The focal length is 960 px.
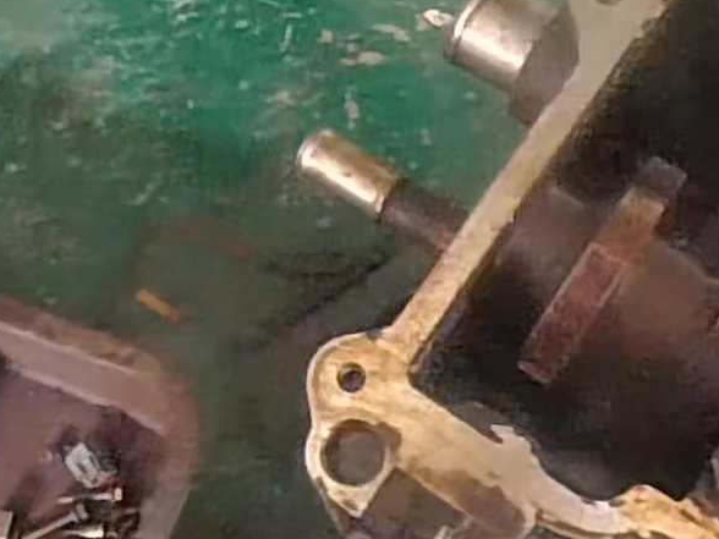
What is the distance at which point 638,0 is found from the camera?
22.3 cm

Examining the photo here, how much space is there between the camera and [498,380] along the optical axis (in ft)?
0.668

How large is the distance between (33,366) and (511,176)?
592mm

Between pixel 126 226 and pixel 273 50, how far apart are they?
21.6cm

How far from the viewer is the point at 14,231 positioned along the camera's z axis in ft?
2.614

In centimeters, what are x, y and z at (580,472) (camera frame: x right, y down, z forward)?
(4.5, 4.2, 19.8)

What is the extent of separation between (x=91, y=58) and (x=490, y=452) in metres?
0.728

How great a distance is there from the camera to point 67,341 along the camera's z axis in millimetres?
639

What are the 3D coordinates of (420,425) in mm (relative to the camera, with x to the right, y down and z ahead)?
(13, 33, 203)

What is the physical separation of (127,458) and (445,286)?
1.748ft

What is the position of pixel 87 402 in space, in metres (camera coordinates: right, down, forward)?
(-0.206, 0.101, 0.725)

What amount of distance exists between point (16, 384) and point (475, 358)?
1.941ft

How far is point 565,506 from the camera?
19.6 centimetres

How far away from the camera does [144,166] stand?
789mm

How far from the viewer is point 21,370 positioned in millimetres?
723

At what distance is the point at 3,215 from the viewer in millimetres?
798

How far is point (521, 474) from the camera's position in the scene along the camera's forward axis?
0.652 ft
